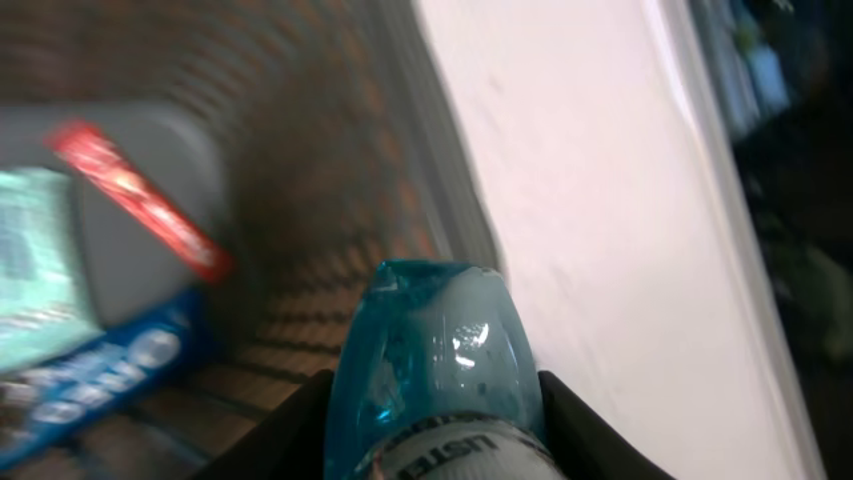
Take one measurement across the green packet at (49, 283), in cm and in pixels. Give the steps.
Real span ≈ 13.2 cm
Opposite edges: (49, 171), (49, 356)
Apparent span = 356 - 171 = 185 px
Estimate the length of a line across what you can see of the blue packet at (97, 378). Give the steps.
Real span ≈ 4.9 cm
Opposite edges: (81, 347), (114, 408)
Apparent span = √((114 - 81)² + (408 - 347)²) = 69 px
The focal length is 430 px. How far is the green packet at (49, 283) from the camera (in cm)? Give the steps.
Depth = focal length × real span / apparent span = 430 × 13.2 / 185 = 30.7 cm
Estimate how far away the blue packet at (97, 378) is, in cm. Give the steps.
Depth = focal length × real span / apparent span = 430 × 4.9 / 69 = 30.5 cm
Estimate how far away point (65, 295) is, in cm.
30.0
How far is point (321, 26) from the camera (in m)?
0.287
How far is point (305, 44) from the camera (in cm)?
29.8
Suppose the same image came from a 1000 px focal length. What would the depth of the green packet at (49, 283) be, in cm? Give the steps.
Depth = focal length × real span / apparent span = 1000 × 13.2 / 185 = 71.4 cm
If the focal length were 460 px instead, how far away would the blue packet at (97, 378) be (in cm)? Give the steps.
Depth = focal length × real span / apparent span = 460 × 4.9 / 69 = 32.7 cm
